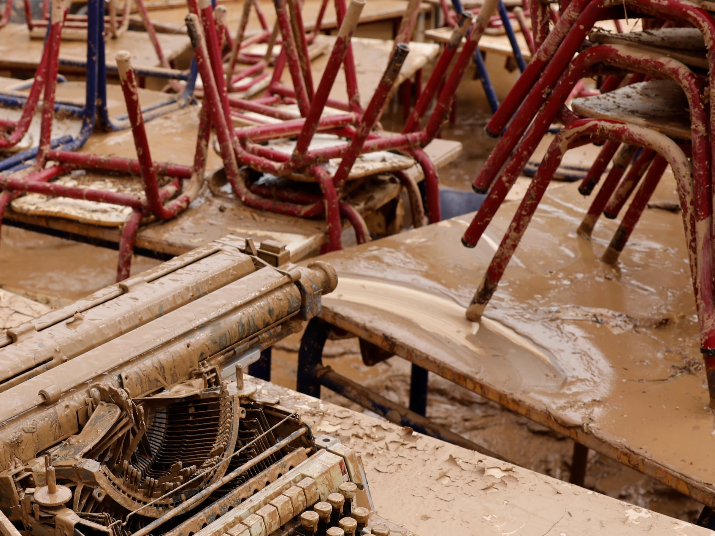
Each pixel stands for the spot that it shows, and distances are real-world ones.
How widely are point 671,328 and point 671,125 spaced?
0.45 m

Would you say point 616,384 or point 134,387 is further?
point 616,384

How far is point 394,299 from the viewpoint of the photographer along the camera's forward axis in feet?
8.16

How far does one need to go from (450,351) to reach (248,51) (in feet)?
10.6

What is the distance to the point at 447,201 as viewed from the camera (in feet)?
11.9

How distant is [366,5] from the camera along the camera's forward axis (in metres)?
6.83

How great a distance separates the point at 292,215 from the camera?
310 centimetres

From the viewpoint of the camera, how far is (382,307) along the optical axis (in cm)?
244

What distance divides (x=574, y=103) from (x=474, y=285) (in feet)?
1.44

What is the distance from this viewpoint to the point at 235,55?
435 centimetres

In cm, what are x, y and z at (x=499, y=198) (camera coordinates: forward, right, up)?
(244, 28, 15)

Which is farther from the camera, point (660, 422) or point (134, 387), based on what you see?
point (660, 422)

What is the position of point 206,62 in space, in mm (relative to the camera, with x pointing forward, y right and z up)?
(2889, -382, 525)

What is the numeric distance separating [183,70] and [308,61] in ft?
5.25

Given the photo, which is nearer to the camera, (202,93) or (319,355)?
(319,355)

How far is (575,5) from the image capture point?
219cm

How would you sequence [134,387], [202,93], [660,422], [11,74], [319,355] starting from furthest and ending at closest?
[11,74] → [202,93] → [319,355] → [660,422] → [134,387]

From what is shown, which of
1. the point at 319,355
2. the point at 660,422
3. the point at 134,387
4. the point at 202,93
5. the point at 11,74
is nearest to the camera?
the point at 134,387

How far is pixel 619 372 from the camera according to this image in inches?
90.6

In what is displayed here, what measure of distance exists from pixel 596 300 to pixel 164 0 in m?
4.67

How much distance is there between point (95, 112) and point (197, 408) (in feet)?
7.50

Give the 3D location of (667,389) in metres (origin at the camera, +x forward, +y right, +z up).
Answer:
(2.25, 0.54, -0.21)

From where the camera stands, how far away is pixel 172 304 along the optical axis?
5.38 feet
